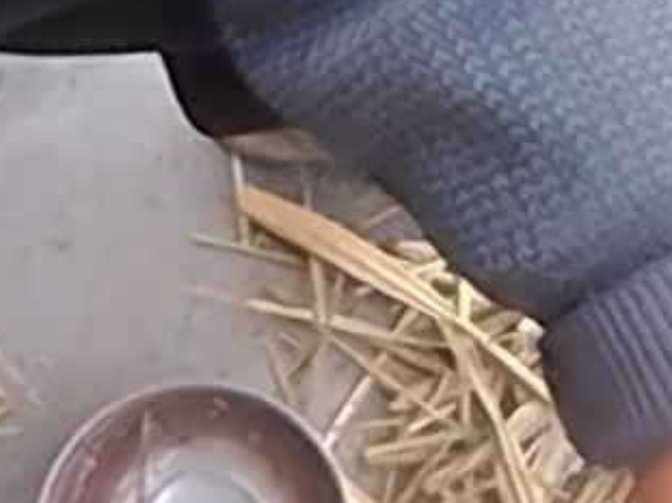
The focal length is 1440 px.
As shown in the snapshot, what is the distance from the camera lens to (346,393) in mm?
827

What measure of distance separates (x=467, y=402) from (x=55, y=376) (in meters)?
0.237

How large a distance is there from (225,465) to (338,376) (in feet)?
0.268

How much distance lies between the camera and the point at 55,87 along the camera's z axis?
2.867 ft

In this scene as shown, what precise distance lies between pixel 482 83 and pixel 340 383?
1.827ft

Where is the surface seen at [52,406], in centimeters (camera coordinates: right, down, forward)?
(-16.1, 8.9, 82.9)

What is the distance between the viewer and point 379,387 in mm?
822

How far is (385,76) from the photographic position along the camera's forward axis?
0.968 feet

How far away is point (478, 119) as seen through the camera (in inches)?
11.30

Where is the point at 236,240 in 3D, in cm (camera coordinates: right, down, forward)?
(-5.8, -0.6, 84.6)

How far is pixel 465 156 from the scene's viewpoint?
296mm

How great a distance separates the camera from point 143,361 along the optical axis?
0.835 meters

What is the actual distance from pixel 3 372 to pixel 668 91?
0.615 meters

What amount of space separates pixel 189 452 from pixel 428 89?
0.547 meters

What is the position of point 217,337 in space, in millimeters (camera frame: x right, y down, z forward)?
(-69, 50, 842)

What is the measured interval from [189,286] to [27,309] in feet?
0.312

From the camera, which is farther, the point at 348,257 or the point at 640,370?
the point at 348,257

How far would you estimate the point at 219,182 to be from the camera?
2.805ft

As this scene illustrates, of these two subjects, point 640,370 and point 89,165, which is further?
point 89,165

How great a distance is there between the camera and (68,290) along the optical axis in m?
0.844
